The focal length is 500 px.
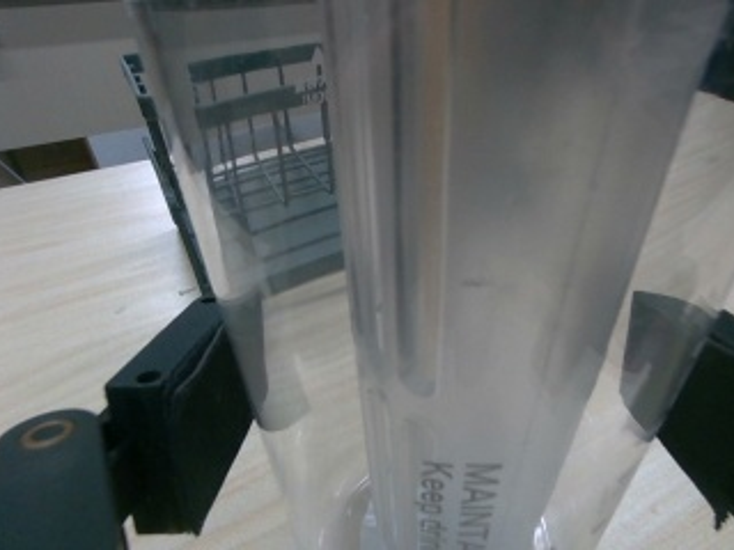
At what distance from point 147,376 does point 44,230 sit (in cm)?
32.2

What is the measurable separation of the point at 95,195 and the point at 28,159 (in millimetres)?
1579

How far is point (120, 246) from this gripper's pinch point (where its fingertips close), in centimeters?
26.2

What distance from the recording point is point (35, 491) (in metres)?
0.054

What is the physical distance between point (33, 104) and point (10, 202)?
1186mm

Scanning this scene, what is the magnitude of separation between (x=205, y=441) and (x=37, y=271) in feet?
0.897

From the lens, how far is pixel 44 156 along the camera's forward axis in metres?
1.681

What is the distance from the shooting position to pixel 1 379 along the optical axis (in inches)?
8.94

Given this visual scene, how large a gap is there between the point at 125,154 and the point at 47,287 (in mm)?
2068

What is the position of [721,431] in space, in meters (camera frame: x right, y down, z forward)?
(0.054, 0.024, 0.072)

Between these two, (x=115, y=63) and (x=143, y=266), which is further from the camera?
(x=115, y=63)

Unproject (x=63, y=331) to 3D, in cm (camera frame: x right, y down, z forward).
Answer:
(-14.6, 2.7, 25.1)

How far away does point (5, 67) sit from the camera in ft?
4.146

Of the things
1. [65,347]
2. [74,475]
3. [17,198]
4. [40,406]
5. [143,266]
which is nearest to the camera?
[74,475]

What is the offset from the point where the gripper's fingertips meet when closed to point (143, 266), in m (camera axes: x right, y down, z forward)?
(-0.144, -0.012, 0.180)

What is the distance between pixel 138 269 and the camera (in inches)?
11.47

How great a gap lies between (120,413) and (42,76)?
1544 mm

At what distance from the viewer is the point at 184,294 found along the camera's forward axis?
270mm

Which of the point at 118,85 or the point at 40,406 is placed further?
the point at 118,85

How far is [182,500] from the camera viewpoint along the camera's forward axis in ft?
0.237

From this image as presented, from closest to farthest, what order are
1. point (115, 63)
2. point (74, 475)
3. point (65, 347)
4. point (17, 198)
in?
1. point (74, 475)
2. point (65, 347)
3. point (17, 198)
4. point (115, 63)

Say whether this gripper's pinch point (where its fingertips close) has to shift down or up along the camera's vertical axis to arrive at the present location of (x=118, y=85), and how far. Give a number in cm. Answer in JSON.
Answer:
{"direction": "up", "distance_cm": 51.2}

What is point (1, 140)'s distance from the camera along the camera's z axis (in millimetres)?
1349

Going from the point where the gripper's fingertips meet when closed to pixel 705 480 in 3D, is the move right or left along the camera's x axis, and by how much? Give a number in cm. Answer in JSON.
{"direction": "right", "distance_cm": 3.6}

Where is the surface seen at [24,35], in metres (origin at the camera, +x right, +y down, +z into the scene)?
(-0.812, -0.571, 1.242)

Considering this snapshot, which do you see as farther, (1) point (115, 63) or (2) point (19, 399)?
(1) point (115, 63)

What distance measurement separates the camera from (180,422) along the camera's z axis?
0.231ft
